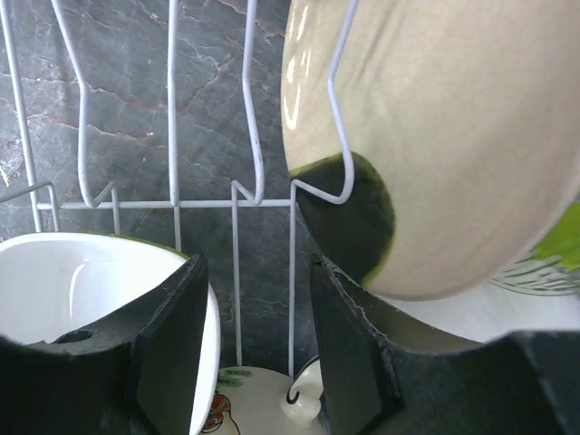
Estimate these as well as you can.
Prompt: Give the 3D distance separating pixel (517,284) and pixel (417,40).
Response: about 9.5 cm

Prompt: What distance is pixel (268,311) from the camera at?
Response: about 24.2 cm

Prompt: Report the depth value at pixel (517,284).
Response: about 15.1 cm

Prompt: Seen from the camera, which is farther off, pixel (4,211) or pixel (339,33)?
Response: pixel (4,211)

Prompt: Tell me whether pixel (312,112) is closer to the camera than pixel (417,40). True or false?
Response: false

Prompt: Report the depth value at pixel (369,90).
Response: about 15.9 cm

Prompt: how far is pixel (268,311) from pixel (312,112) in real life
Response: about 12.3 cm

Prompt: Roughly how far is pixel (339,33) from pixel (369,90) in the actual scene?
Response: about 3.3 cm

